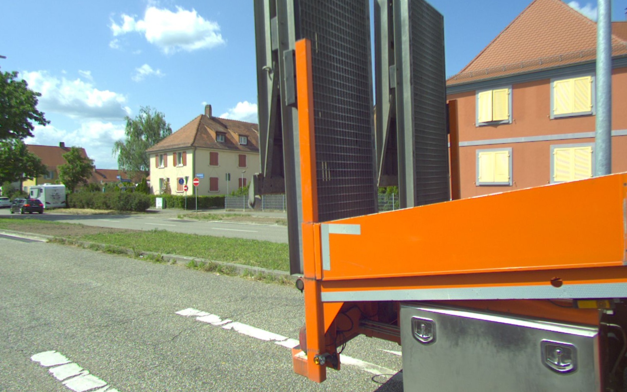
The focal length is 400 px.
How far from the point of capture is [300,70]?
2.15 m

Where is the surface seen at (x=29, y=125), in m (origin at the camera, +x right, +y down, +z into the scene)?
(-20.63, -4.97, 28.01)

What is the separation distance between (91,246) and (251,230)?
8056 mm

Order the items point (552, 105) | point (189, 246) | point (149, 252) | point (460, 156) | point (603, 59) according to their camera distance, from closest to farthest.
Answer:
point (460, 156)
point (603, 59)
point (149, 252)
point (189, 246)
point (552, 105)

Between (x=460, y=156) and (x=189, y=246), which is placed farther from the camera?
(x=189, y=246)

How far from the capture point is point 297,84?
7.92 feet

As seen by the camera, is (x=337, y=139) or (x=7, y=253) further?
(x=337, y=139)

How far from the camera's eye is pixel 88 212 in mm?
38648

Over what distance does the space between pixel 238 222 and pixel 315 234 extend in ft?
26.1

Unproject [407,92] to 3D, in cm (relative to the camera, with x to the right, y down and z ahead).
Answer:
(82, -88, 358)

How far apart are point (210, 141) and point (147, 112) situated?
18.7 meters

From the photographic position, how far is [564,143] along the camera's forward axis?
17.3 metres

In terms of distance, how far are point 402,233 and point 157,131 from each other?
4851cm

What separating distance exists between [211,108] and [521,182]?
49.0m

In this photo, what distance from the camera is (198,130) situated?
4406 cm

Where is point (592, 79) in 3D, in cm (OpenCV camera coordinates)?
(1108, -452, 1668)

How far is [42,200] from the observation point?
4194cm

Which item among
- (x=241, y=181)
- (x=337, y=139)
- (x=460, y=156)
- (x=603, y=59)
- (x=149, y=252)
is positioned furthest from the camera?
(x=337, y=139)

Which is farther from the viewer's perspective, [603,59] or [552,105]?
[552,105]

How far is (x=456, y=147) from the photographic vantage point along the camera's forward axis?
4.25 m

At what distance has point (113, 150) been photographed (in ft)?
181

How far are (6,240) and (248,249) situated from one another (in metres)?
10.1

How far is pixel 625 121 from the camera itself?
16.1m
